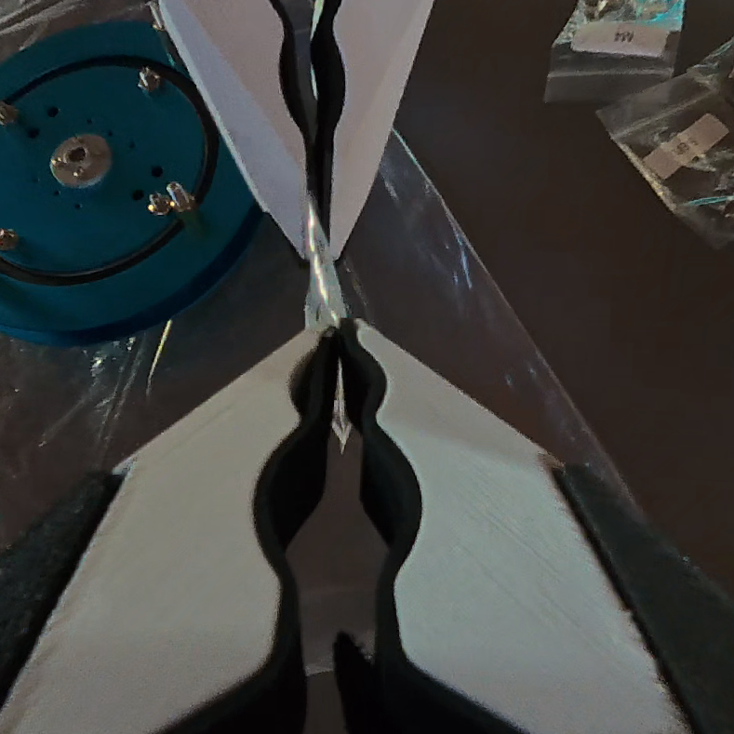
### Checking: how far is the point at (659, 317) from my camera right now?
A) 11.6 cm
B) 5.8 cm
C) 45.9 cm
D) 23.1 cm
D)

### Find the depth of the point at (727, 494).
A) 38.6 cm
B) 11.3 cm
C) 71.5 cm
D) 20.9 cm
D)

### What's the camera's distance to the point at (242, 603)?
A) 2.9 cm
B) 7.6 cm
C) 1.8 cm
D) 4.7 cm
B)

